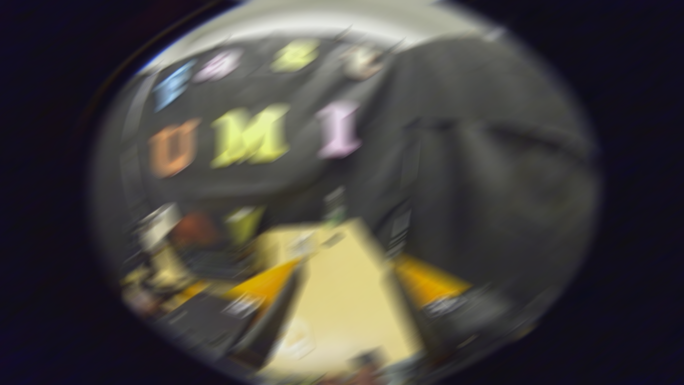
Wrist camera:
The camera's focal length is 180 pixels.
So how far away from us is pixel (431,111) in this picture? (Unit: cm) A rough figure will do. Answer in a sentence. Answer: The camera's distance to pixel (431,111) comes out to 77 centimeters.
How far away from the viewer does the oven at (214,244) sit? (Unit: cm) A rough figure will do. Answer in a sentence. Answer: The oven at (214,244) has a depth from the camera of 33 centimeters.
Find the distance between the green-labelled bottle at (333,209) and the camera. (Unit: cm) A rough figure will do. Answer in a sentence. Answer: The green-labelled bottle at (333,209) appears at a camera distance of 72 centimeters.
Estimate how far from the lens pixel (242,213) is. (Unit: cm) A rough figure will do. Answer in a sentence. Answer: The z-distance from the camera to pixel (242,213) is 51 centimeters.
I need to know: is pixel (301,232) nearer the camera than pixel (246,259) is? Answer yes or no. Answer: No
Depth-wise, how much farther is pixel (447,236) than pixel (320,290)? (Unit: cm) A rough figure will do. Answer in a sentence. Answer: Along the optical axis, pixel (447,236) is offset behind pixel (320,290) by 34 centimeters.
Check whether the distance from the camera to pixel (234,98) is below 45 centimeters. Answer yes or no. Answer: No
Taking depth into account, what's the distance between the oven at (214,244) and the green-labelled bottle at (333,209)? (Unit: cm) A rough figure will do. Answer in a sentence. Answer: Measured in 3D, the distance from the oven at (214,244) to the green-labelled bottle at (333,209) is 49 centimeters.
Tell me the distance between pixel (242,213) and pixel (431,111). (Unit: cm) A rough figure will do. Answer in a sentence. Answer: The vector from pixel (242,213) to pixel (431,111) has a length of 107 centimeters.
